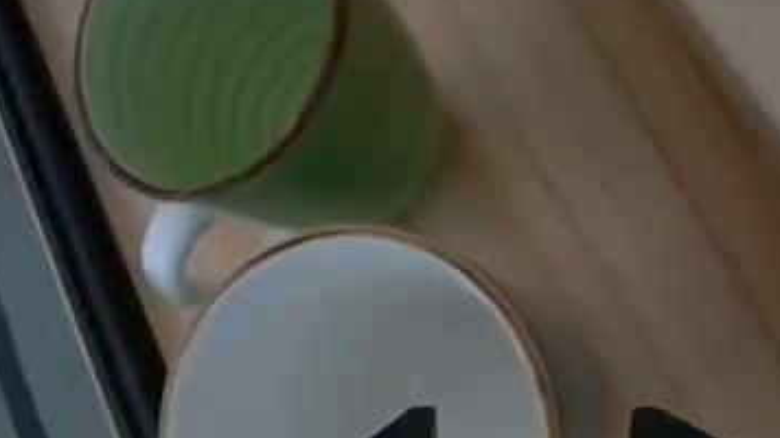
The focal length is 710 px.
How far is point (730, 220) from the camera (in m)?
0.229
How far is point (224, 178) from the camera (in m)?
0.178
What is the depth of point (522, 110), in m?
0.256
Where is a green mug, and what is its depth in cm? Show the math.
Location: (261, 106)
Edge pixels: (94, 142), (395, 17)
Span in the image = √((395 − 94)² + (142 − 17)²) = 326 px
True span ≈ 8.8 cm
Depth = focal length × true span / span in the image = 710 × 8.8 / 326 = 19.2 cm
